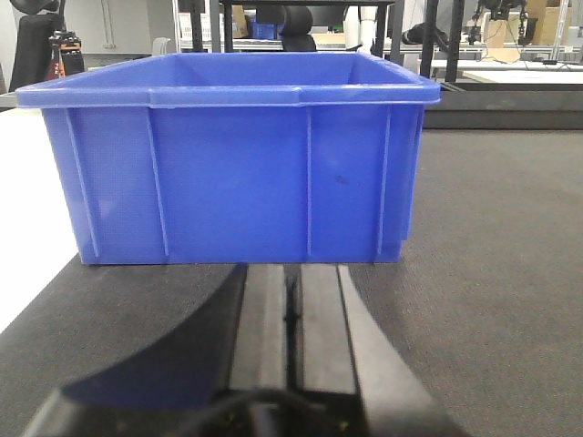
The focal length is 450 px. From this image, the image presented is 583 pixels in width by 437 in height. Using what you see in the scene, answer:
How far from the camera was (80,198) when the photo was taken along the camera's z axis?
39.9cm

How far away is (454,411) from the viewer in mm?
266

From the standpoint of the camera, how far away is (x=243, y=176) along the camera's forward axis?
393mm

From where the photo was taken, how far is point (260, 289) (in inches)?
4.02

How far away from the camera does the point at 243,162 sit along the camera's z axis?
1.272 feet

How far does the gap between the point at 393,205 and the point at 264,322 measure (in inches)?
13.56

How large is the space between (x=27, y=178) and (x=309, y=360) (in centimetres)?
75.5

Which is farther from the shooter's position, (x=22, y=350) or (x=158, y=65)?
(x=158, y=65)

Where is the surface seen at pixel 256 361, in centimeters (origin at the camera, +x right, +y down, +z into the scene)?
(-0.4, 2.7, 7.6)

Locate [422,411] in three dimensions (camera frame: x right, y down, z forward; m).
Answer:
(0.021, 0.032, 0.068)

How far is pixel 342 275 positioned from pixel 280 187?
0.943 ft

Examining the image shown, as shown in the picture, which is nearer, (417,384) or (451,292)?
(417,384)

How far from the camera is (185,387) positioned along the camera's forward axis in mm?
66

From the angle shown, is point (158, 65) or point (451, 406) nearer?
point (451, 406)

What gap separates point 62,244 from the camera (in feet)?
1.595

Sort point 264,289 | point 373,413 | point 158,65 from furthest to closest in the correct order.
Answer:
point 158,65
point 264,289
point 373,413

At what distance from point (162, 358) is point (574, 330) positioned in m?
0.360

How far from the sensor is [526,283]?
39.7 centimetres

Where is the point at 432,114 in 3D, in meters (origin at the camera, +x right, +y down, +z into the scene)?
(0.327, -0.183, 0.977)

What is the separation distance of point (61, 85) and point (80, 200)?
99mm

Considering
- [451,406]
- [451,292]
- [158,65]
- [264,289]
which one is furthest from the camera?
[158,65]

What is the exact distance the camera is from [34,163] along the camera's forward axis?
0.798 metres

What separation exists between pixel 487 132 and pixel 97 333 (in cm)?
87.1
